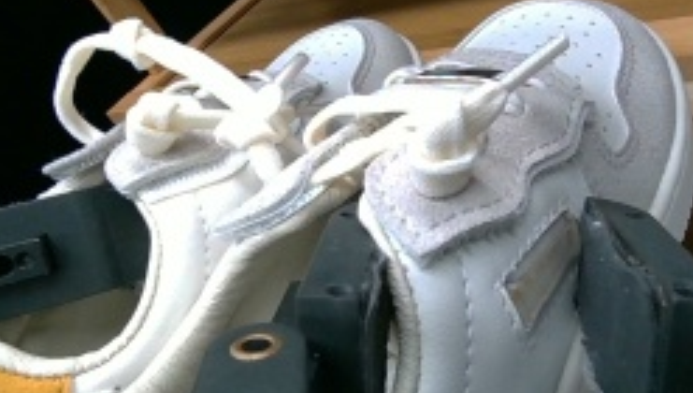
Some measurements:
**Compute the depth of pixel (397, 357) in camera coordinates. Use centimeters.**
About 8.5 centimeters

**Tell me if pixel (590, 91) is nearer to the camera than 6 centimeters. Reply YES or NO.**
NO

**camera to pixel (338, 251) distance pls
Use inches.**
About 3.4 inches

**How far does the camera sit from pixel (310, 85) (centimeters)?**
About 17.1 centimeters

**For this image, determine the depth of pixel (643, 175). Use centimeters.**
About 11.6 centimeters

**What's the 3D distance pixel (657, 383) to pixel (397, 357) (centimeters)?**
About 3.4 centimeters

